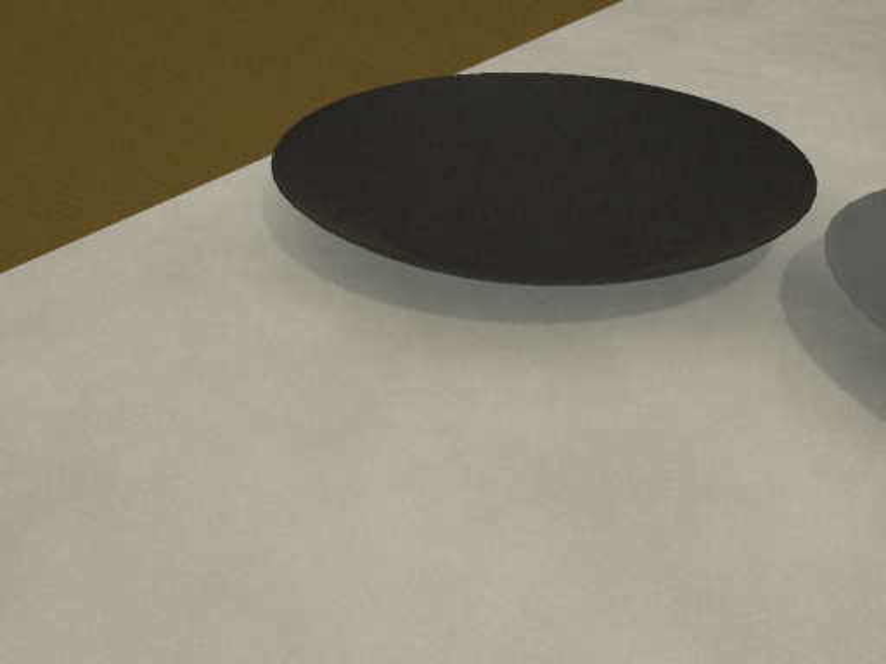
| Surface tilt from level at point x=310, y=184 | 32° |
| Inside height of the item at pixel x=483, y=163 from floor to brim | 2.0 cm |
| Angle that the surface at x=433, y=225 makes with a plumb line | 90° |
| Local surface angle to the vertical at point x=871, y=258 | 58° |
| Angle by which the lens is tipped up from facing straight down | 55° |
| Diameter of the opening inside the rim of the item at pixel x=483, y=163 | 18.7 cm |
